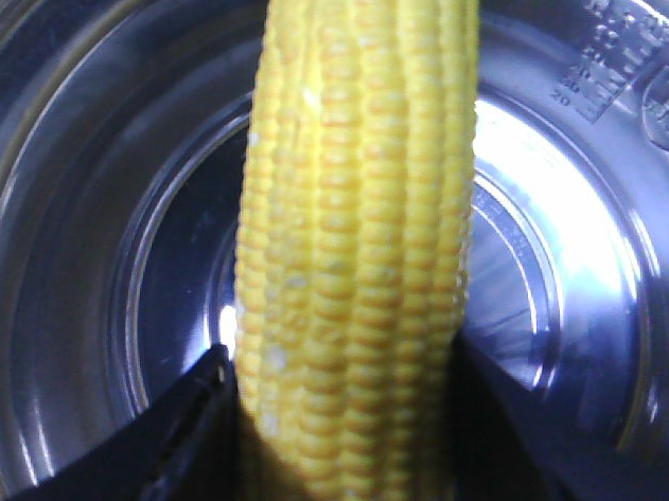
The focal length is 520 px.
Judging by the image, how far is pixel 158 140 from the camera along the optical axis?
0.571 ft

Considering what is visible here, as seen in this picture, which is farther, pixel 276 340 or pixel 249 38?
pixel 249 38

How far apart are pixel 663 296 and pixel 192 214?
162 millimetres

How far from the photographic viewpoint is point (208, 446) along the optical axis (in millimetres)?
79

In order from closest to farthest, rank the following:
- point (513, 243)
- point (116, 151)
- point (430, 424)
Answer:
point (430, 424) < point (116, 151) < point (513, 243)

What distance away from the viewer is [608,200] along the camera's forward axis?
0.602 feet

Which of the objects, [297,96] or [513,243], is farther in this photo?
[513,243]

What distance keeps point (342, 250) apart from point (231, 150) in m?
0.120

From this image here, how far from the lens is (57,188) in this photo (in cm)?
14.7

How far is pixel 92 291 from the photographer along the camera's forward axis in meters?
0.166

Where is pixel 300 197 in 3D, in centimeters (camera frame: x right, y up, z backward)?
(-0.6, 0.9, -9.0)

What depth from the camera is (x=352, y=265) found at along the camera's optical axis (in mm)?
88

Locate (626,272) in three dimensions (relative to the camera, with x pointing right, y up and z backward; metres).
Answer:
(0.100, -0.008, -0.181)

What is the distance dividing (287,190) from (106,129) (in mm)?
92

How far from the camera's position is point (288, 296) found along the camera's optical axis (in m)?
0.091

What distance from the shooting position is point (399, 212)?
0.292ft

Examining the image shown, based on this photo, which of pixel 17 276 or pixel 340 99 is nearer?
pixel 340 99

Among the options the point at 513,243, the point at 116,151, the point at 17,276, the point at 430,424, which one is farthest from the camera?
the point at 513,243

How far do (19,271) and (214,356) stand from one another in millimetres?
72

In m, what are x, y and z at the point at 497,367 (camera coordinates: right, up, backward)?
(0.030, -0.021, -0.097)

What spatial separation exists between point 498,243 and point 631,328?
52mm

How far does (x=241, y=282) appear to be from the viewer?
10.0 cm

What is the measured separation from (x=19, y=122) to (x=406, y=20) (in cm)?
10.2
